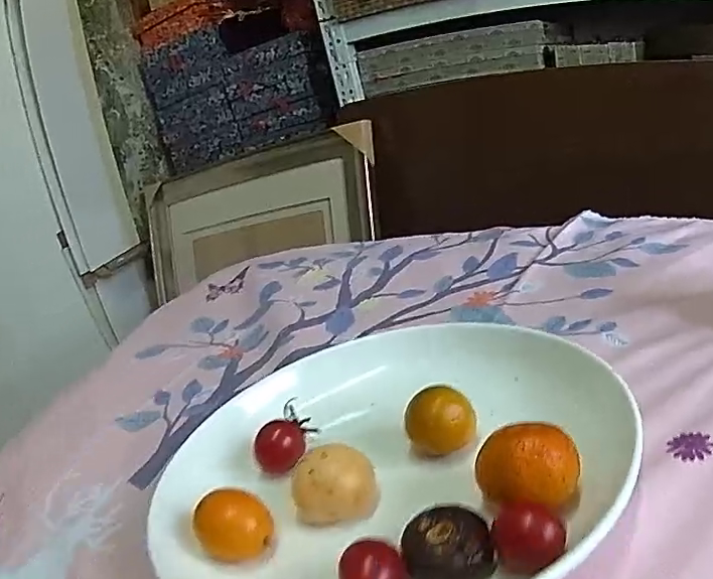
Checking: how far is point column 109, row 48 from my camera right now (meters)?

That's 1.533 meters.

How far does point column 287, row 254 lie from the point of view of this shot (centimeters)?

The depth is 78.7 centimeters.

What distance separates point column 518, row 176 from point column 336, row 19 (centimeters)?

Best guess: 52.5 centimeters.

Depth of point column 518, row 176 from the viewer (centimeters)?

I'd say 119.3 centimeters.

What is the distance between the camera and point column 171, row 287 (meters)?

Close to 1.592 meters.

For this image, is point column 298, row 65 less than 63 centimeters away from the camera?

no

